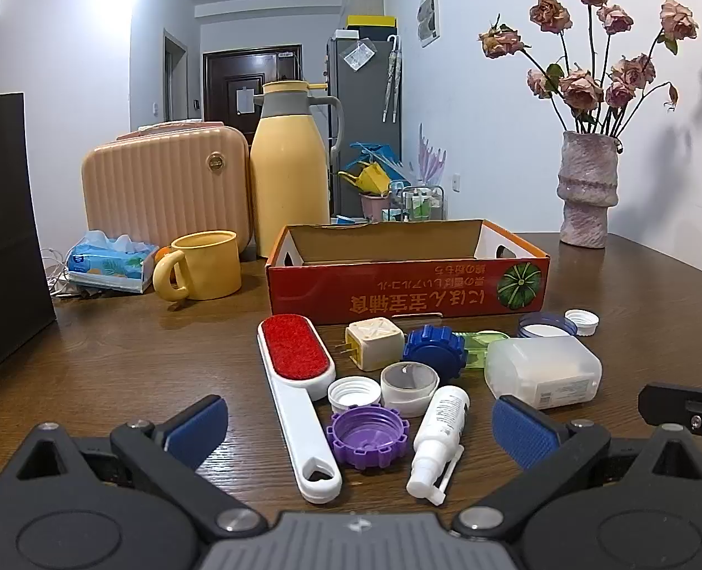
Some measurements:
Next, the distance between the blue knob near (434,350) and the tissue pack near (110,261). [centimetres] 48.8 cm.
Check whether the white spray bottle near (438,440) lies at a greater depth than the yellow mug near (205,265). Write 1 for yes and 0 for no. 0
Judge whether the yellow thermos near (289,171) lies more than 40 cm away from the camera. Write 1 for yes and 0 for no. 1
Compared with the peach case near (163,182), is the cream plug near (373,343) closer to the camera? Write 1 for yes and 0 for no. 1
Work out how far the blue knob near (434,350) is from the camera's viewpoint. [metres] 0.321 m.
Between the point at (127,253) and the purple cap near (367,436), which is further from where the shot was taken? The point at (127,253).
